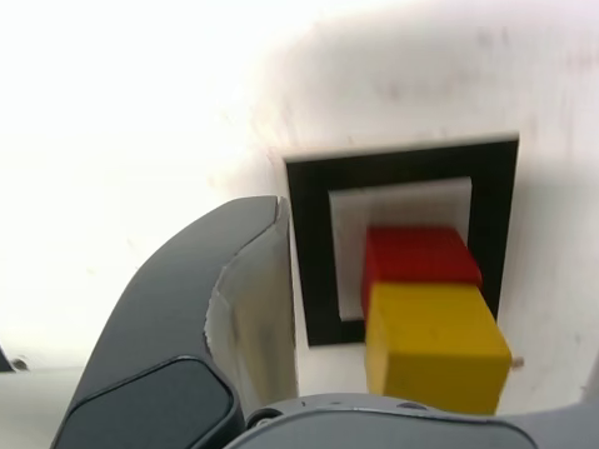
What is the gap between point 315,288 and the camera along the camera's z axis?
241 millimetres

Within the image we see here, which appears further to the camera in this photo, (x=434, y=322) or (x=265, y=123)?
(x=265, y=123)

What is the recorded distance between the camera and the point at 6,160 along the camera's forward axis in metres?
0.21

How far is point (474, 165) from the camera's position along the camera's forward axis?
0.693 feet

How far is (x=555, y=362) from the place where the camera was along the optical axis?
26.4 cm

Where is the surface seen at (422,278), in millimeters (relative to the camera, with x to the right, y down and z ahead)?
(48, 21, 193)

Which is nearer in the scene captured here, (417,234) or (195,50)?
(195,50)

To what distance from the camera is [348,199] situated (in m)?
0.22

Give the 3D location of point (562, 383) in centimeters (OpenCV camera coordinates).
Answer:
(14.6, 8.9, 27.1)

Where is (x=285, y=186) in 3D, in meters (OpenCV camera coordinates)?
(-0.006, -0.016, 0.215)

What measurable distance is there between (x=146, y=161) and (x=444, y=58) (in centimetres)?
12.8

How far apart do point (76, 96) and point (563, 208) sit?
0.21 metres

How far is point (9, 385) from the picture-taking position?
0.27m

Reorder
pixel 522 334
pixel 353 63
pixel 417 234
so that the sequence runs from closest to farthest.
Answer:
pixel 353 63, pixel 417 234, pixel 522 334

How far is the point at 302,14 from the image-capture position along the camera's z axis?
0.602 feet

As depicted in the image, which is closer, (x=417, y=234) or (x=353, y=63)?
(x=353, y=63)

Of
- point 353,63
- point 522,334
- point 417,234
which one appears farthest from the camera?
point 522,334

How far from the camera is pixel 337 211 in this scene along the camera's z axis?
0.726ft

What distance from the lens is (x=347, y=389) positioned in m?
0.27

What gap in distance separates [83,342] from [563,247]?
24.8cm

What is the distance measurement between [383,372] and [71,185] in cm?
15.5

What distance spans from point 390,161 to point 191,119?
0.09 metres
